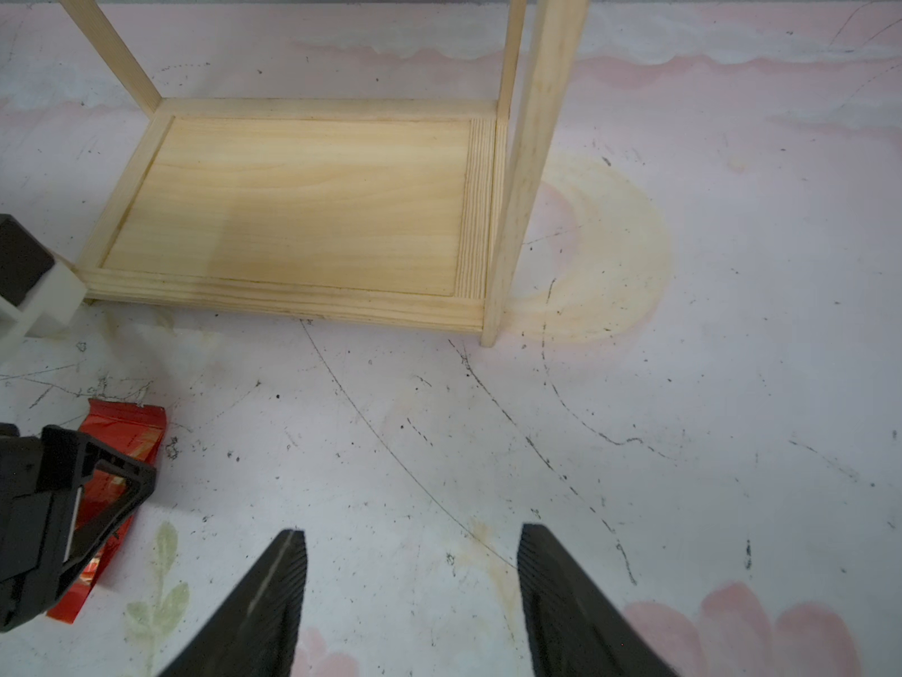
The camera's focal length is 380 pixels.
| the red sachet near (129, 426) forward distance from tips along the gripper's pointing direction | 11.9 cm |
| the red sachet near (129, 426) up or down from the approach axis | down |
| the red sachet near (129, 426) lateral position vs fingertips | 17.2 cm left |
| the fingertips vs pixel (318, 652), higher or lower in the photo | higher |
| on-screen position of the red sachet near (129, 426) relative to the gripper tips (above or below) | above |
